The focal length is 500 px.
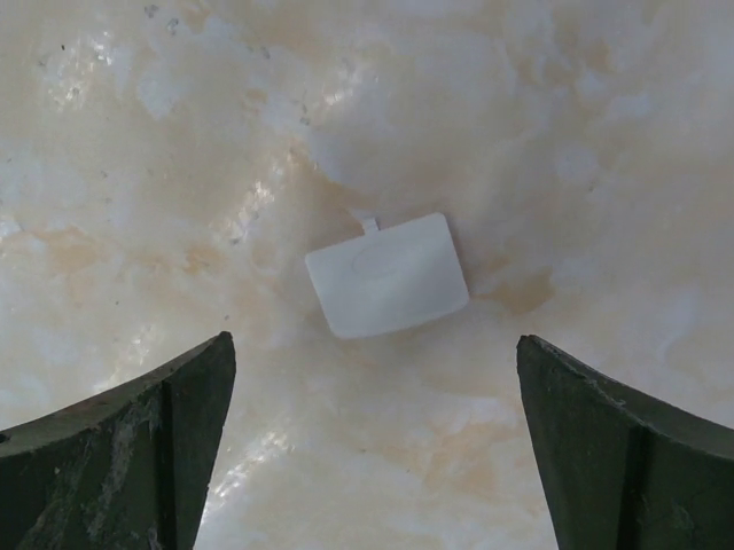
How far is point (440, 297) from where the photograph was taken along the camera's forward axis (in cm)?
17.0

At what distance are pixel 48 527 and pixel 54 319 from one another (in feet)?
0.483

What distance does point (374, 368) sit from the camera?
185 millimetres

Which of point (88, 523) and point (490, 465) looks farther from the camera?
point (490, 465)

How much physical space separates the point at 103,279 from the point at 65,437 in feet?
0.397

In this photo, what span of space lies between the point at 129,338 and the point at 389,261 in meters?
0.106

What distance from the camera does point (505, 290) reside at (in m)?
0.168

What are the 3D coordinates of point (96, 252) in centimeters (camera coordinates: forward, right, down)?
(18.0, -9.6, -0.8)

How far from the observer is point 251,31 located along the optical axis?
14.7 centimetres

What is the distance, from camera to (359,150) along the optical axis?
156 millimetres

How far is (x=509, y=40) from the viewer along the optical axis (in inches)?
5.49

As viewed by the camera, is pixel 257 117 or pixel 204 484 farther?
pixel 257 117

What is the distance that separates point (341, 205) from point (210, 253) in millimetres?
50

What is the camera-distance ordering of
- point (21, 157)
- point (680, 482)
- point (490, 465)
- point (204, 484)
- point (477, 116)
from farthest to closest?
point (490, 465) > point (21, 157) > point (477, 116) > point (204, 484) > point (680, 482)

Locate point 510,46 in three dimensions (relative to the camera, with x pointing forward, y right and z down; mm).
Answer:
(140, 41, -65)

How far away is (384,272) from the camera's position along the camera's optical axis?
169 millimetres

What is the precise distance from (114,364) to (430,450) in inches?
5.10

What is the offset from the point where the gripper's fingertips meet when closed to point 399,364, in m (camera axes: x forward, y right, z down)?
(0.035, 0.010, 0.012)

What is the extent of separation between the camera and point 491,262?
165mm

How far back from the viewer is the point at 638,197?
15.1 cm

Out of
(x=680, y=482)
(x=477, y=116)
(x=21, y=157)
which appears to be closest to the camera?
(x=680, y=482)

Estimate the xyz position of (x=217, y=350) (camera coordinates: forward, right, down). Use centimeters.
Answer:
(13.4, -4.0, 2.0)

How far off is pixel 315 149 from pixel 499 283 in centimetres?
7.5

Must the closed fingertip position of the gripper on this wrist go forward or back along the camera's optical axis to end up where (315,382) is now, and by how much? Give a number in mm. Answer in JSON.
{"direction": "forward", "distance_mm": 42}

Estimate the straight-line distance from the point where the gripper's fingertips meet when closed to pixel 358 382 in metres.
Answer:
0.044

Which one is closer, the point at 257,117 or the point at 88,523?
the point at 88,523

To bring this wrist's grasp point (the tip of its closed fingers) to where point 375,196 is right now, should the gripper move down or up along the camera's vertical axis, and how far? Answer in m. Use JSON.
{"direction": "up", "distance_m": 0.047}
